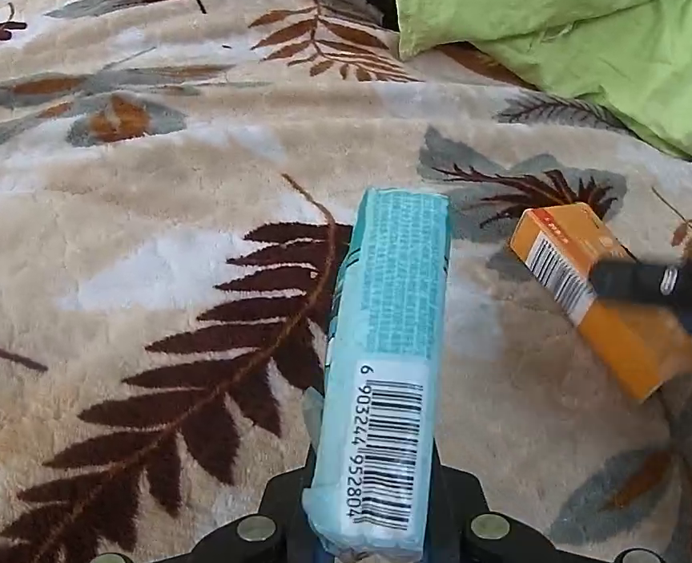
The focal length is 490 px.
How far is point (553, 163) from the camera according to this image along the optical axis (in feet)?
0.989

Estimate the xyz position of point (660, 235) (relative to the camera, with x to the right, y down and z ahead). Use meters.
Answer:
(0.214, -0.034, 0.288)

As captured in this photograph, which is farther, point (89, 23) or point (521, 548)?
point (89, 23)

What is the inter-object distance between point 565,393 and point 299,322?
0.109m

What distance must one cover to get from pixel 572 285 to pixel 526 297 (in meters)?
0.022

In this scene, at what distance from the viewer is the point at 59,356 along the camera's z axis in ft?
0.457

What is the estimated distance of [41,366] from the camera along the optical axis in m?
0.135

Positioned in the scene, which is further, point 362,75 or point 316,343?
point 362,75

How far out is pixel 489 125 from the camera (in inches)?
12.18

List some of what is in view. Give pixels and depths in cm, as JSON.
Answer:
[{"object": "long light-blue packet", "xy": [388, 364], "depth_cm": 8.5}, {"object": "orange box", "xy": [568, 259], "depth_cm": 20.7}]

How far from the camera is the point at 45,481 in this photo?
11.3cm

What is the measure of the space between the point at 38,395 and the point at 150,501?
0.050m

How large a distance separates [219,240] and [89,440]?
91mm

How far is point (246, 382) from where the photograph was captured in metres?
0.153

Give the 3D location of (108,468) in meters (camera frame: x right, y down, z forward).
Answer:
(-0.069, 0.052, 0.122)

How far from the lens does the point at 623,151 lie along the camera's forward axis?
1.175 feet

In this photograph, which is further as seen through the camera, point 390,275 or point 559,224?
point 559,224

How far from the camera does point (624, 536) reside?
143 mm
